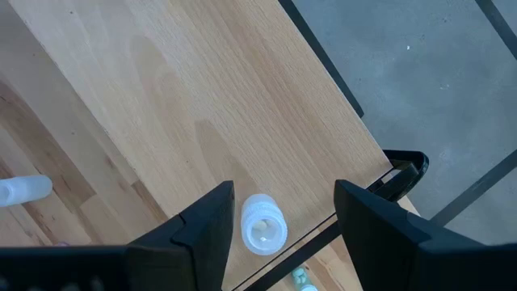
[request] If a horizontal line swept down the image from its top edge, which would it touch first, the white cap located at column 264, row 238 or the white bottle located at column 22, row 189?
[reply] the white bottle
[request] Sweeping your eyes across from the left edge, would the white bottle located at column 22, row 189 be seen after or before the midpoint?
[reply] before
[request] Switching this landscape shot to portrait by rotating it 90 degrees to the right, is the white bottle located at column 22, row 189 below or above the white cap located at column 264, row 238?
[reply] above
